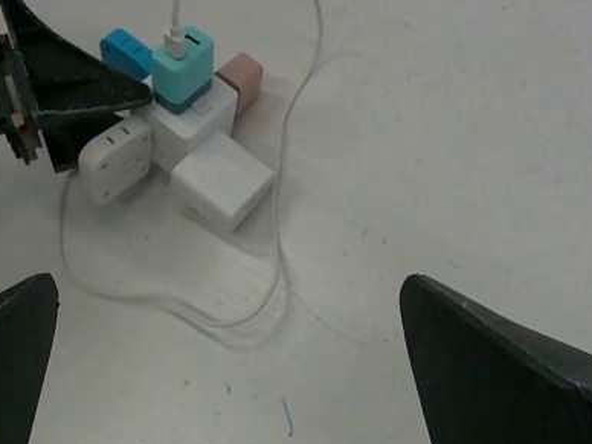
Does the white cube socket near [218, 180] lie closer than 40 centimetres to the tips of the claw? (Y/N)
Y
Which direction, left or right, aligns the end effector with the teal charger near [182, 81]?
left
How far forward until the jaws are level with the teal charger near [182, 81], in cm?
23.7 centimetres
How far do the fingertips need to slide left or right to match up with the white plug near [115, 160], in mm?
80 millimetres to the left
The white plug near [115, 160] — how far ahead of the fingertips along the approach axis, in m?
0.212 metres
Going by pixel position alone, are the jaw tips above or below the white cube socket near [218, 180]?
below
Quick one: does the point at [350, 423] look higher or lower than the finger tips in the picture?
lower
